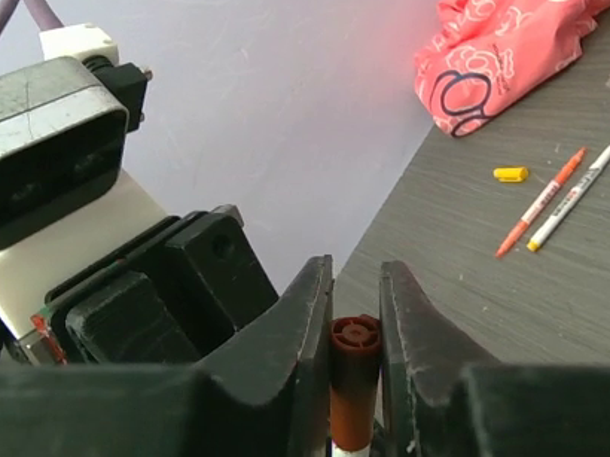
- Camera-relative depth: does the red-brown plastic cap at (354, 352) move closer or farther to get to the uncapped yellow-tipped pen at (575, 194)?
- Farther.
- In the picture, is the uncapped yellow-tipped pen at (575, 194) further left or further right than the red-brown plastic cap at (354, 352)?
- Right.
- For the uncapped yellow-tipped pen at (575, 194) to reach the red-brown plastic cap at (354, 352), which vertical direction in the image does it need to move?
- Down.
